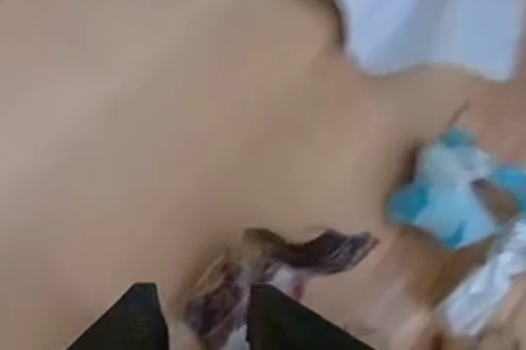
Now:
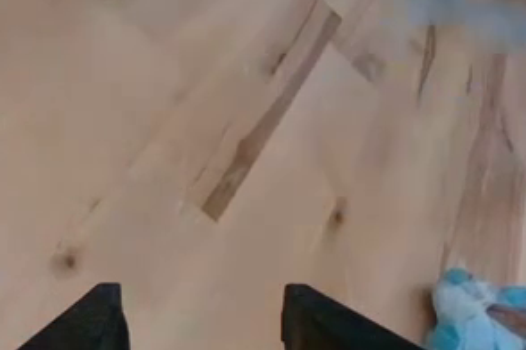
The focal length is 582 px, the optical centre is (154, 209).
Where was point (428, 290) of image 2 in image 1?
[418, 144]
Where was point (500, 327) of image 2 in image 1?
[477, 204]
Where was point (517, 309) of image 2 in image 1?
[505, 191]
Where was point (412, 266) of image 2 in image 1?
[413, 114]
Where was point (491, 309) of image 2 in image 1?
[476, 183]
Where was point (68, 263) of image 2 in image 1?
out of view
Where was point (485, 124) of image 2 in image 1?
out of view
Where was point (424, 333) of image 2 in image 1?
[392, 189]
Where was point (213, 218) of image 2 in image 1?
out of view
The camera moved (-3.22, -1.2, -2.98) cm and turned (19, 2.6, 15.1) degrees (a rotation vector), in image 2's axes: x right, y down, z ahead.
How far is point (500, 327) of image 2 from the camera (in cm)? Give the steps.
In image 1: (477, 204)
Lens distortion: small
Without the rotation = (477, 204) rotated by (-19, -2.6, -15.1) degrees = (465, 315)
Disparity in x = 465 − 500 = -35 px
Pixels from centre = 465 − 154 = 311 px
Depth = (focal length × move right − pixels from centre × move ahead) ÷ disparity = (582 × (-3.22) − 311 × (-2.98)) ÷ (-35) = (-1874.04 − (-926.78)) ÷ (-35) = -947.26 ÷ (-35) = 27.1 cm
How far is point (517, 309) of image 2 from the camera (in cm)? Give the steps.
In image 1: (505, 191)
Lens distortion: small
Without the rotation = (505, 191) rotated by (-19, -2.6, -15.1) degrees = (485, 295)
Disparity in x = 485 − 517 = -32 px
Pixels from centre = 485 − 154 = 331 px
Depth = (focal length × move right − pixels from centre × move ahead) ÷ disparity = (582 × (-3.22) − 331 × (-2.98)) ÷ (-32) = (-1874.04 − (-986.38)) ÷ (-32) = -887.66 ÷ (-32) = 27.7 cm
